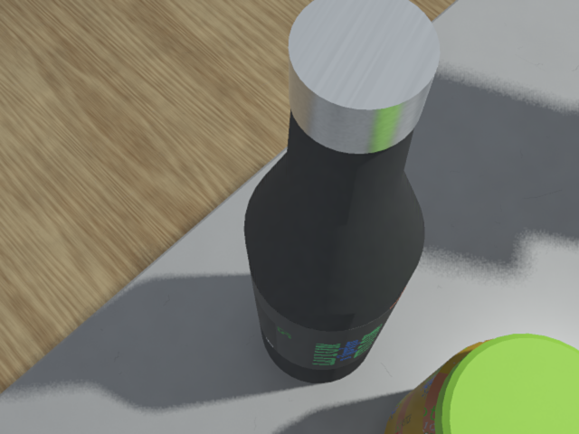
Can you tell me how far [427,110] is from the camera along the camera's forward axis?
0.39 m

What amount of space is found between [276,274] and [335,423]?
5.96 inches

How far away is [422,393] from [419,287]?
11.9 centimetres

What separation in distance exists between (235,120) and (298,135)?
972 millimetres

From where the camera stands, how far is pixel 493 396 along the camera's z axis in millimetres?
201

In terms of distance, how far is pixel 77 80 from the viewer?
113.4 centimetres

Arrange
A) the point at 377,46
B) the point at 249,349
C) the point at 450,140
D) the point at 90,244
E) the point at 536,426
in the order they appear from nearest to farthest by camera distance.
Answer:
the point at 377,46
the point at 536,426
the point at 249,349
the point at 450,140
the point at 90,244

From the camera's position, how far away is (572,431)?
196mm

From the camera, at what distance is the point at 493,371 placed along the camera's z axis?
0.669 ft

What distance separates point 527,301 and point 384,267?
0.19 meters

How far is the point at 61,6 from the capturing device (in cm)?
120.1

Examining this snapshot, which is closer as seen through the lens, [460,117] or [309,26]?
[309,26]

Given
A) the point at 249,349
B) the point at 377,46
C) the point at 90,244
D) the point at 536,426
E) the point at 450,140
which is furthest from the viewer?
the point at 90,244

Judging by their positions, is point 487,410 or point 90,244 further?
point 90,244

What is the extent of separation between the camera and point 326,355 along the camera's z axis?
260 mm

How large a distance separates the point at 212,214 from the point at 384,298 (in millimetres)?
182

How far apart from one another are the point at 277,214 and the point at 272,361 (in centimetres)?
16.6

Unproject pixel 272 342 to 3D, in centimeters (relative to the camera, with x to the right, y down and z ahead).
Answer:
(-0.7, 5.5, 28.2)

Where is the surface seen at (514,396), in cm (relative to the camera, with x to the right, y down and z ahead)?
(7.1, 5.6, 20.1)

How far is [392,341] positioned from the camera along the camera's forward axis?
335mm

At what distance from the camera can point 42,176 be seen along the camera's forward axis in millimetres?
1059

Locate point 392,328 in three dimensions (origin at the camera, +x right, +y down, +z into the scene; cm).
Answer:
(5.4, 5.9, 33.8)
